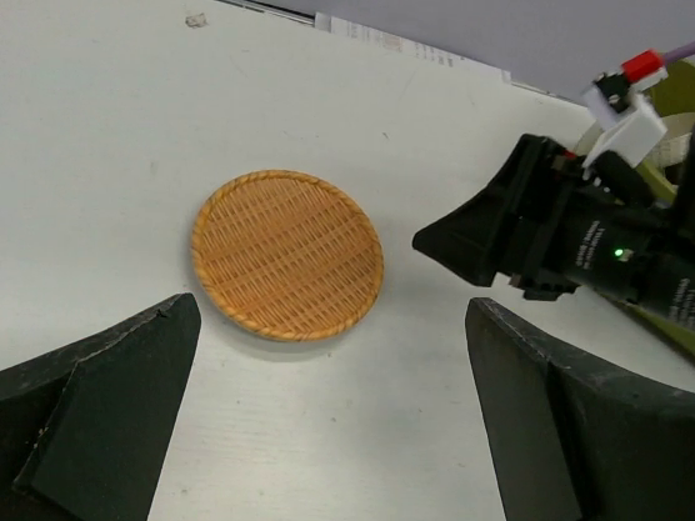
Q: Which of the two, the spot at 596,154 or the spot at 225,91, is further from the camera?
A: the spot at 225,91
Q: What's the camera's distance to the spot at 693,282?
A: 0.256 m
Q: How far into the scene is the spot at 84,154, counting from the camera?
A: 0.450 m
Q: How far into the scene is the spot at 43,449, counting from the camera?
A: 0.077 m
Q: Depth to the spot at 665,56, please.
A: 0.294 m
